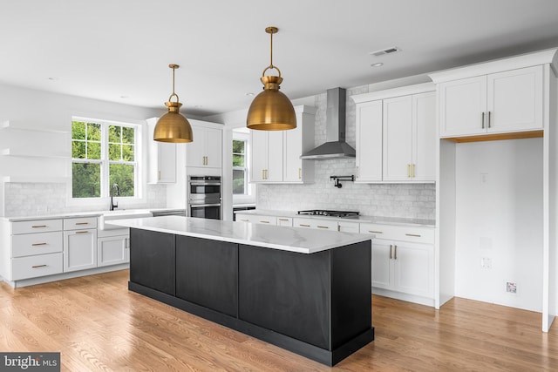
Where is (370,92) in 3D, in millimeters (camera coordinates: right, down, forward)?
(1135, -1162, 5000)

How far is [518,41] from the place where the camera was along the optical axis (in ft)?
12.2

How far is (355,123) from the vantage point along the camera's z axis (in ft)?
18.0

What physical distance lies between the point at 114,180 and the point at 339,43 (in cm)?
449

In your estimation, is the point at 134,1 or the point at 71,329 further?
the point at 71,329

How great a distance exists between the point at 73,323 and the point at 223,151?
4214 millimetres

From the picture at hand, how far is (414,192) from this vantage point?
4949mm

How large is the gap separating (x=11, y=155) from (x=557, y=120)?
256 inches

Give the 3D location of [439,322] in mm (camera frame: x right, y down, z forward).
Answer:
(1504, 1280, 3754)

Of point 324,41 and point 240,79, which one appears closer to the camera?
point 324,41

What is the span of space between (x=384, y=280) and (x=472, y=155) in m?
1.72

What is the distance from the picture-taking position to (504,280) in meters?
4.28

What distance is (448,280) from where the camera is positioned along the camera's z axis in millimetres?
4449

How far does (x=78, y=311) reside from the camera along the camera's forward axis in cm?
409

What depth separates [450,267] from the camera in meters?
4.49

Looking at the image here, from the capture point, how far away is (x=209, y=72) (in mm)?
4797

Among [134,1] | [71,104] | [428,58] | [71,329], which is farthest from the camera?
[71,104]

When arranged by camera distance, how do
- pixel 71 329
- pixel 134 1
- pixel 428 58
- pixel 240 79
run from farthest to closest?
pixel 240 79, pixel 428 58, pixel 71 329, pixel 134 1

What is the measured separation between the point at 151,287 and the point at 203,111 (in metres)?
3.75

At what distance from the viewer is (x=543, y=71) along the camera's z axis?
3510 mm

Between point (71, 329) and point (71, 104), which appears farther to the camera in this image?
point (71, 104)

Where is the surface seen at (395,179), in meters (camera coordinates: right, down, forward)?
(1.39, -0.08, 4.79)

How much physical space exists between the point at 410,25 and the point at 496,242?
2.50m
